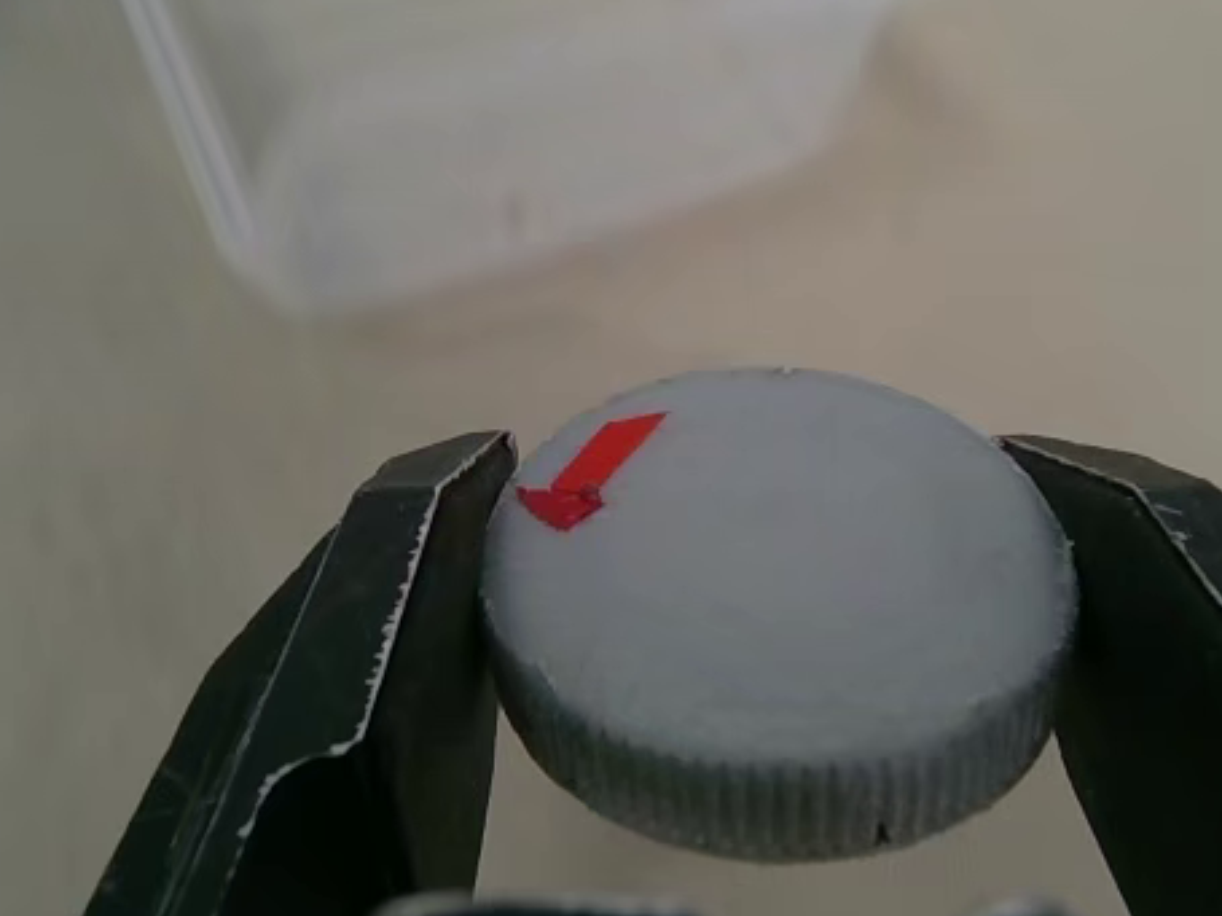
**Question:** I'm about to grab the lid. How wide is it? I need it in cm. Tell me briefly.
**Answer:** About 4.4 centimetres.

